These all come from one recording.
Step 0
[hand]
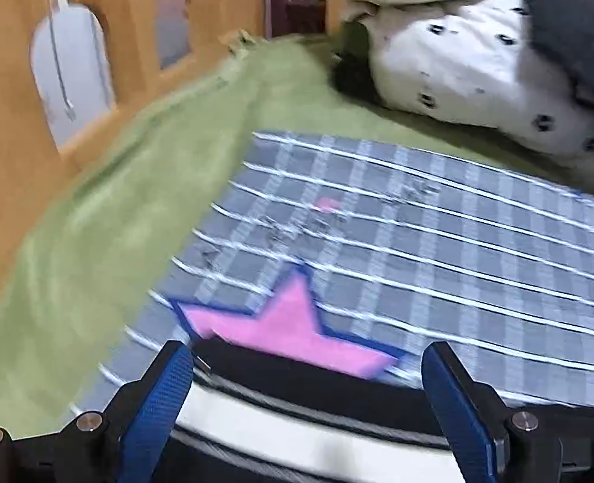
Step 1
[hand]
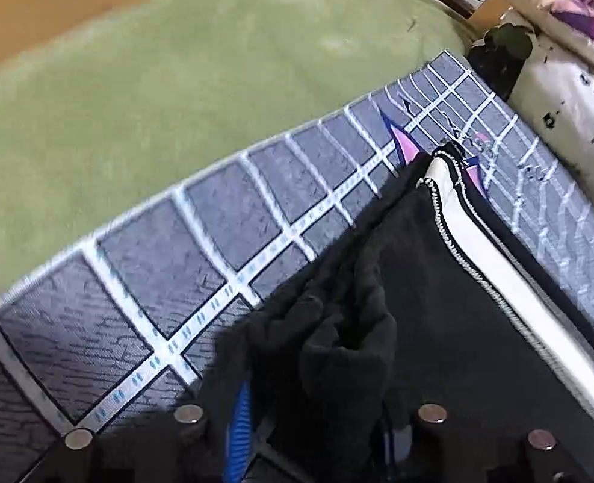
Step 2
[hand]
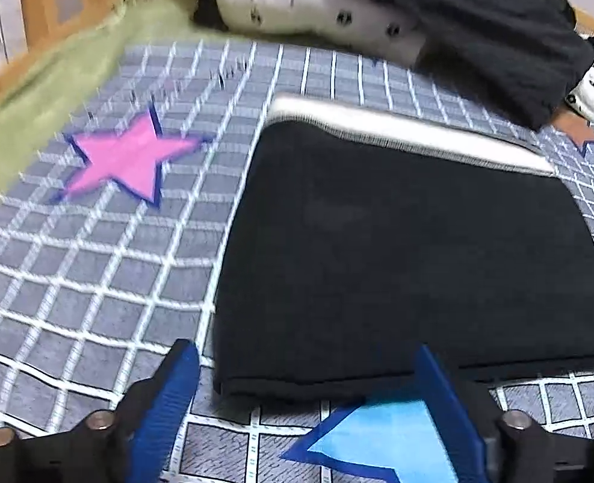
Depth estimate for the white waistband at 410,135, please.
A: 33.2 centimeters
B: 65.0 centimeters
A
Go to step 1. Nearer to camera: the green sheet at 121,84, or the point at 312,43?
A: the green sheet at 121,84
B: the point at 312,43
A
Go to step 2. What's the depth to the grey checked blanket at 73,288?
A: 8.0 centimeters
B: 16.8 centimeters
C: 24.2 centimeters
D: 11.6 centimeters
C
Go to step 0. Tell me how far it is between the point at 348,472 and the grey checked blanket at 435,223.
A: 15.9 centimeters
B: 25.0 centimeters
B
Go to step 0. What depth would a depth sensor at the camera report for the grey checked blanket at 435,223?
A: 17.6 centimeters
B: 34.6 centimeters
B
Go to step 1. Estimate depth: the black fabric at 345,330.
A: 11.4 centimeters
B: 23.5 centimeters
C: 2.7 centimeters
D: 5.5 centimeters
A
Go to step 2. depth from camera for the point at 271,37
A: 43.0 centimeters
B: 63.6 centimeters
B
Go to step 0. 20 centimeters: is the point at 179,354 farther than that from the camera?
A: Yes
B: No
B
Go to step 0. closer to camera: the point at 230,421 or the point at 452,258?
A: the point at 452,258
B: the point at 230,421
B
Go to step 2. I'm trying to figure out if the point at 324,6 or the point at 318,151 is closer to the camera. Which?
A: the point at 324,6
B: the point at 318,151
B
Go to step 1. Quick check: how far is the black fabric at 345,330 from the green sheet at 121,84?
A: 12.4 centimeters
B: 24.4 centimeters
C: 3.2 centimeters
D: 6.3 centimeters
A
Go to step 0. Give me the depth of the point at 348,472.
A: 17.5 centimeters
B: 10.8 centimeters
A
